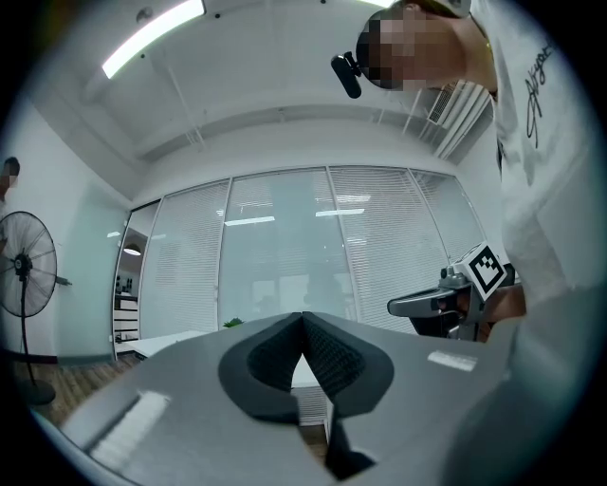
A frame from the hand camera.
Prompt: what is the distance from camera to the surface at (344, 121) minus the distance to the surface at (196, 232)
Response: It's 0.64 m deeper.

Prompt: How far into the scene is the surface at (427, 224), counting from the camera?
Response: The surface at (427, 224) sits about 1.23 m away.

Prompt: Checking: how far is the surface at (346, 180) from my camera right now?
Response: It's 1.43 m away.

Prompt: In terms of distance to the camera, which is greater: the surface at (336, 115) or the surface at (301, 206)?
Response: The more distant is the surface at (336, 115).

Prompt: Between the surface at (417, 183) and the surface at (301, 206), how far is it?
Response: approx 1.50 m

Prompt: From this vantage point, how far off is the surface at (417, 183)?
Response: 1.43 m, roughly.

